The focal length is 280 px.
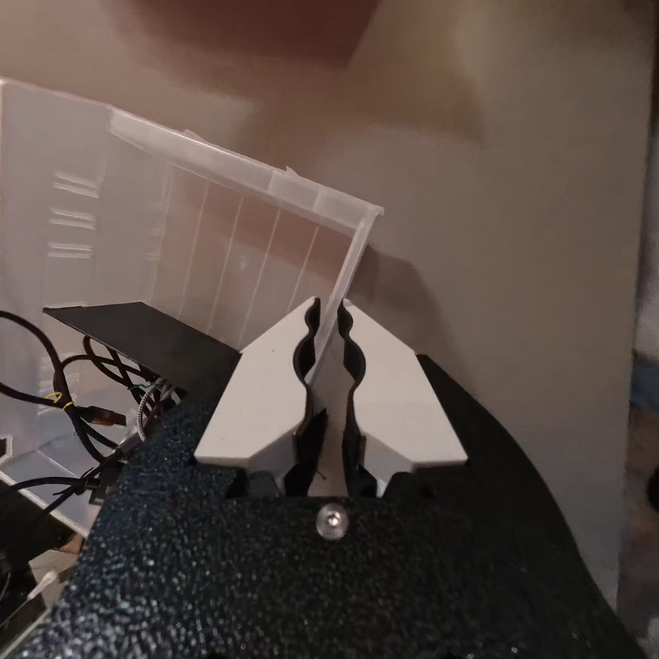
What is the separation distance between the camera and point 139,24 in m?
0.221

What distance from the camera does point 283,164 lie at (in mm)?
214

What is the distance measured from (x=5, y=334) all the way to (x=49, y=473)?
0.134 m

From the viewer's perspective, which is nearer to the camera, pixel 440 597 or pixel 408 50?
pixel 440 597

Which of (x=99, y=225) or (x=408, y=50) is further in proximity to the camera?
(x=99, y=225)

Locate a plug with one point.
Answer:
(107,417)

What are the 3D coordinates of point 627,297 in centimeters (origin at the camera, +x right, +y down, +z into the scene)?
(19.1, -2.0, 17.7)

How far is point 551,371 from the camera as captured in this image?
197mm

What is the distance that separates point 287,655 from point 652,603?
4.596 feet

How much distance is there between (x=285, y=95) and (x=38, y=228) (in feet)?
0.640

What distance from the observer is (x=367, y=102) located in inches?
7.54

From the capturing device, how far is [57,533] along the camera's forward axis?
0.418 metres

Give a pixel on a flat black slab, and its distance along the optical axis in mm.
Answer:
(142,331), 217 mm

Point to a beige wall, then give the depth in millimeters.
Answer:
[499,249], 190 millimeters

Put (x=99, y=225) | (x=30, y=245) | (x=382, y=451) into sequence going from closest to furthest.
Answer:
1. (x=382, y=451)
2. (x=30, y=245)
3. (x=99, y=225)

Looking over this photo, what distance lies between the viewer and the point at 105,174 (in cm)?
20.4

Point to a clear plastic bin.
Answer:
[221, 221]

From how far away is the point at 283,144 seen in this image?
0.212 meters

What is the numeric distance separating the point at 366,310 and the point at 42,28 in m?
0.378

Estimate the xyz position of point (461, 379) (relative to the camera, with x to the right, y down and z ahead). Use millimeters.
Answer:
(102, 39, 214)

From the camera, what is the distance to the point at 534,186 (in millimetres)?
177
